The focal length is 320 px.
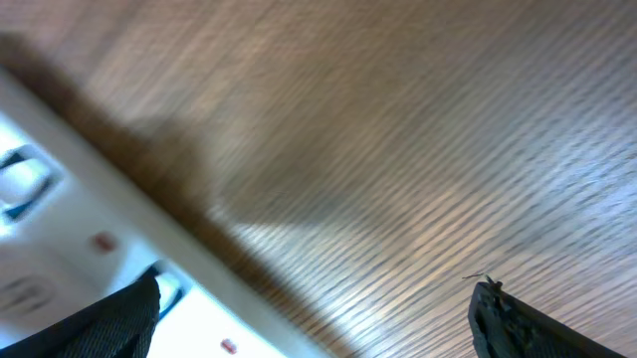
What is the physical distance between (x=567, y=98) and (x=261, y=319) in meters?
0.126

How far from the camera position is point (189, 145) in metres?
0.114

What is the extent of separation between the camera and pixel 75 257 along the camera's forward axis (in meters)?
0.102

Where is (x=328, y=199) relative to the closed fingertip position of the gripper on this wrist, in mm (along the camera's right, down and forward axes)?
(5, -27, 20)

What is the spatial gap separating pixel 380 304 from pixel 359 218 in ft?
0.122

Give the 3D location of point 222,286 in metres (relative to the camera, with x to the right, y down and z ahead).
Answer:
(-0.034, 0.039, 0.116)

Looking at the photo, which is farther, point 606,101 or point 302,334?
point 302,334

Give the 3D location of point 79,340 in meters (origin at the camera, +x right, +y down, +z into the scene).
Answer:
(-0.047, 0.032, 0.064)

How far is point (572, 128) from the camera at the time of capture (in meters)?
0.100

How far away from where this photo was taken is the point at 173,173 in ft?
0.386

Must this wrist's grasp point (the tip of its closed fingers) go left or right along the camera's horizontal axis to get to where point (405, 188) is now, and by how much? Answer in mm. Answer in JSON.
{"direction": "right", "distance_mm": 31}

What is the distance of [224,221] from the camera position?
0.121 m

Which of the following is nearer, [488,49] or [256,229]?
[488,49]

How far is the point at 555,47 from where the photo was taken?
3.70 inches

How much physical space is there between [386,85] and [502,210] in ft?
0.190

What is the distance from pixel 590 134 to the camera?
10.0 centimetres

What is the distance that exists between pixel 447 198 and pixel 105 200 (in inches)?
4.47

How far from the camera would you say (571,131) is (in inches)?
3.93

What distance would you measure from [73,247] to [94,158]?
0.102 ft

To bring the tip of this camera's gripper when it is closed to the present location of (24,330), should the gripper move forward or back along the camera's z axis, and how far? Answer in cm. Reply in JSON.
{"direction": "back", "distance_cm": 1.8}

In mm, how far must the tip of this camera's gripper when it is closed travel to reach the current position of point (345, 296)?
34

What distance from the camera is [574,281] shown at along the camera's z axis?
0.114 metres

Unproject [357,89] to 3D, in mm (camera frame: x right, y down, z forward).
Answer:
(14, -28, 103)

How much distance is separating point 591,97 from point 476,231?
0.174 feet

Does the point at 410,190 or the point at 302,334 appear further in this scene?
the point at 302,334
